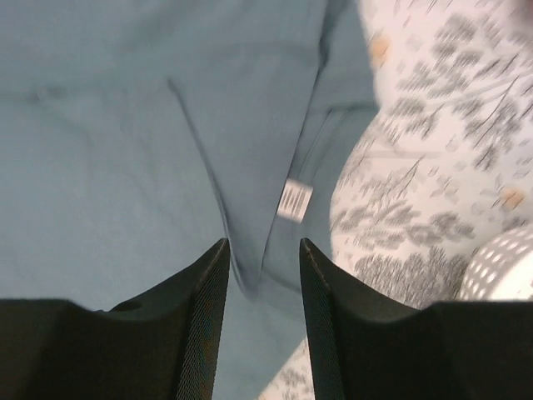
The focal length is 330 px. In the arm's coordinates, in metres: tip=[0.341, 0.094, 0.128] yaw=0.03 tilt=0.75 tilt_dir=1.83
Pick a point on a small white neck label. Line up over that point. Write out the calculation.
Small white neck label: pixel (293, 201)
Where the gripper would land: (296, 207)
Gap right in the image ~ -0.003 m
Gap up in the image ~ 0.005 m
Image right, in the arm's axes = (cos(yaw), sin(yaw)) = (cos(0.03), sin(0.03)) = (1.000, 0.030)
Image up, in the arm's axes = (-sin(yaw), cos(yaw)) = (-0.030, 1.000)
Move = gap right * image right + gap up * image up = -0.003 * (1.000, 0.030) + 0.005 * (-0.030, 1.000) = (-0.003, 0.005) m
Goal = tip + move = (0.341, 0.094) + (-0.003, 0.005) = (0.338, 0.099) m
Length of the move = sqrt((-0.003)**2 + 0.005**2) = 0.006 m
Already lined up (within 0.02 m)? 0.006 < 0.02, so yes
